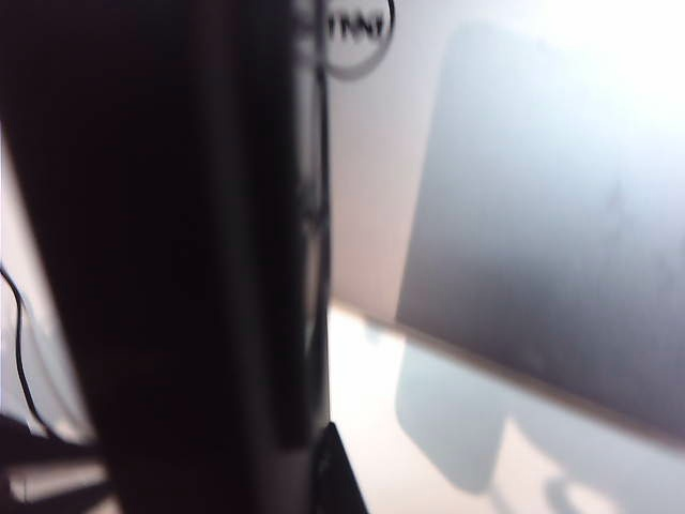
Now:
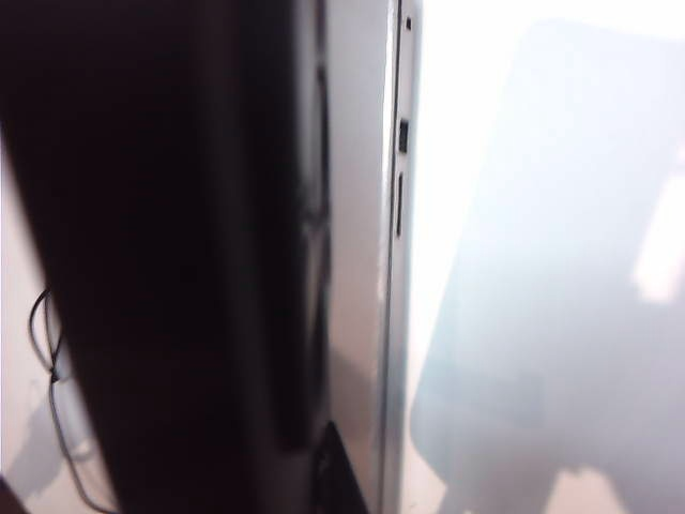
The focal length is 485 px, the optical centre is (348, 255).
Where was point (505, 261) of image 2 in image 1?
out of view
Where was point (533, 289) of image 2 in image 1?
out of view
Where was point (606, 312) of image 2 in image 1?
out of view
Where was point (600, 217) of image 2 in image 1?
out of view
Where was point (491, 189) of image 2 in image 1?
out of view
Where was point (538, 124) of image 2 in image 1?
out of view
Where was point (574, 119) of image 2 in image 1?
out of view
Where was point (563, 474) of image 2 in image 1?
out of view
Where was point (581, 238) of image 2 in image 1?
out of view
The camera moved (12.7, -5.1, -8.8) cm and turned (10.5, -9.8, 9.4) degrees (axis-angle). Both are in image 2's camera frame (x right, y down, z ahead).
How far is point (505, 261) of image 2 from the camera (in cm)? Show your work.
Match in image 1: out of view, so can't triangulate
Depth by eye ≈ 18.3 cm
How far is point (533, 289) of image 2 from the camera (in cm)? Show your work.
Match in image 1: out of view, so can't triangulate
Depth by eye ≈ 17.5 cm
